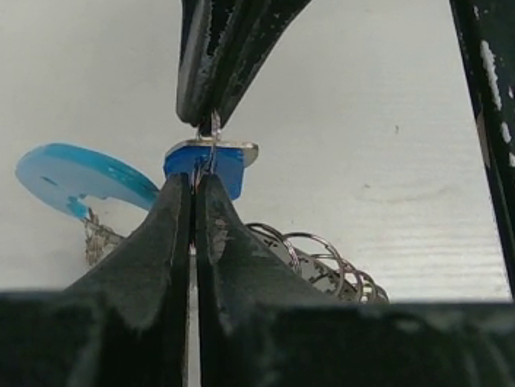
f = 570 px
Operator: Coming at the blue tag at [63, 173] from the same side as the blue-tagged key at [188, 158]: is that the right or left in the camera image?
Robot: right
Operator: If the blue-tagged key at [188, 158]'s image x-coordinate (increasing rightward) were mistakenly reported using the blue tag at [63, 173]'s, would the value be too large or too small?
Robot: too small
